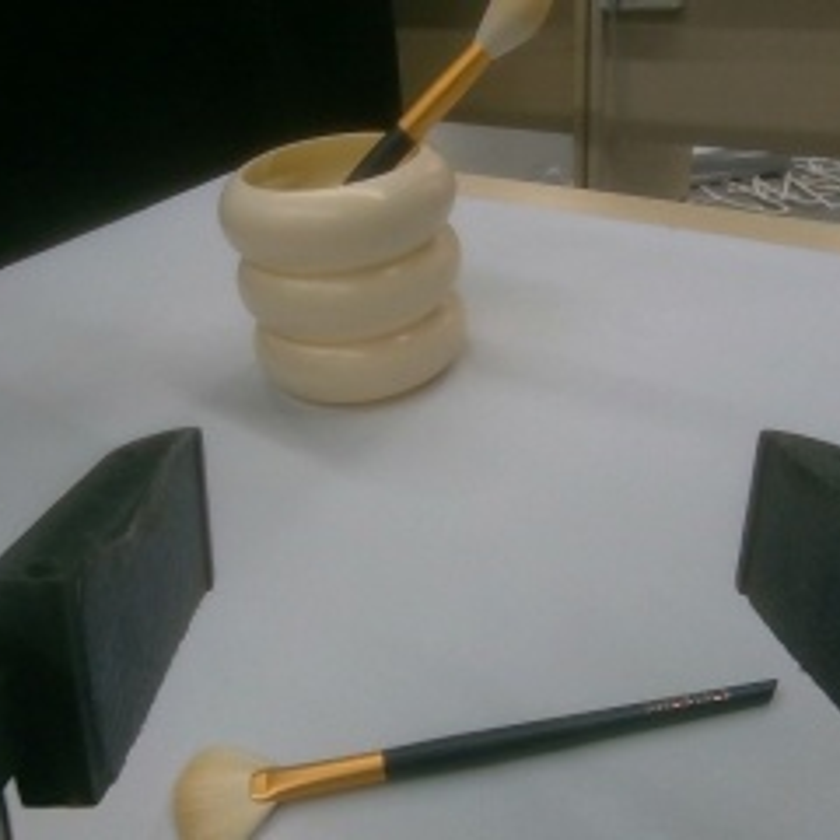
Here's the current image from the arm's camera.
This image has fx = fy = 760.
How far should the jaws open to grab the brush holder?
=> It measures about 9.6 centimetres.
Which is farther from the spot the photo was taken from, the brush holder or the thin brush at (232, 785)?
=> Probably the brush holder.
